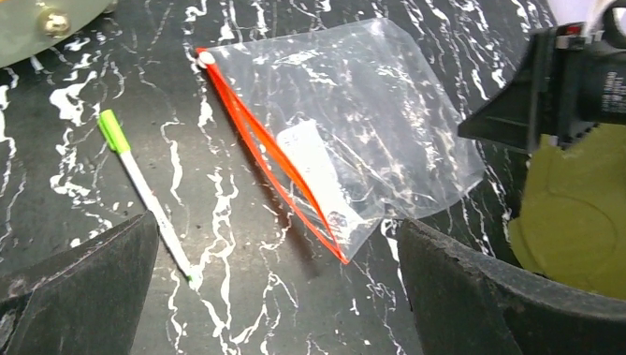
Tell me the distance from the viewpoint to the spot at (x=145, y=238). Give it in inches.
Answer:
5.3 inches.
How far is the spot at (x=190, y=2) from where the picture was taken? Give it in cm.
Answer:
44.0 centimetres.
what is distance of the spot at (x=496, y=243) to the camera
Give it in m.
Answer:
0.525 metres.
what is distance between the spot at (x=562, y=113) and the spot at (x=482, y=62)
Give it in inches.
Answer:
13.9 inches.
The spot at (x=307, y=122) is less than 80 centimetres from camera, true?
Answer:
Yes.
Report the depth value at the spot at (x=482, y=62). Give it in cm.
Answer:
65.1 centimetres.
